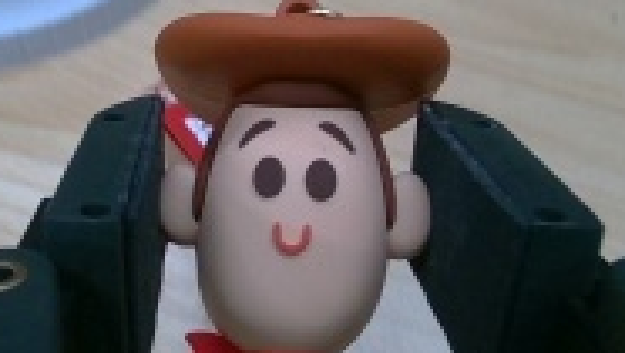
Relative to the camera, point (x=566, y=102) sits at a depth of 25.2 centimeters.
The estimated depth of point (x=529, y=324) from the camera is 7.5 centimeters.
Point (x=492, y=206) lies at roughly 7.6 centimeters from the camera.
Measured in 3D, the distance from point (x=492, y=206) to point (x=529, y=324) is 1.2 centimeters.
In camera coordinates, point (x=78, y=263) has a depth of 6.8 centimeters.
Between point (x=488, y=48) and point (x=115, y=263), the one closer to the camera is point (x=115, y=263).
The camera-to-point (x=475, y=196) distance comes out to 8.0 centimeters.
